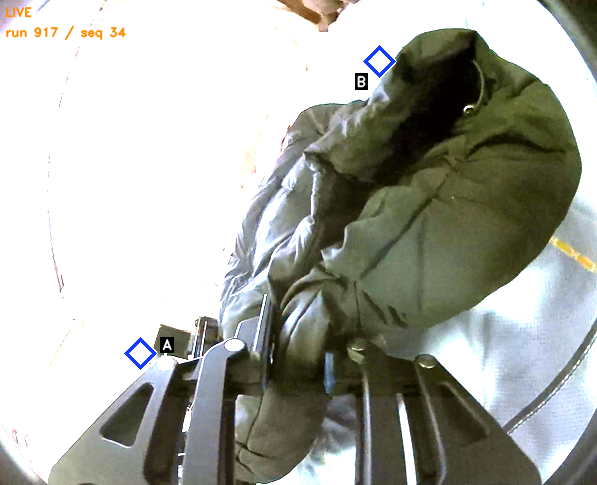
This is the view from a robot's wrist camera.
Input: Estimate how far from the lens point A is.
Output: approximately 166 cm
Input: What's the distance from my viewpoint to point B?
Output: approximately 29 cm
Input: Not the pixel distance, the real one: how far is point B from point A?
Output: approximately 253 cm
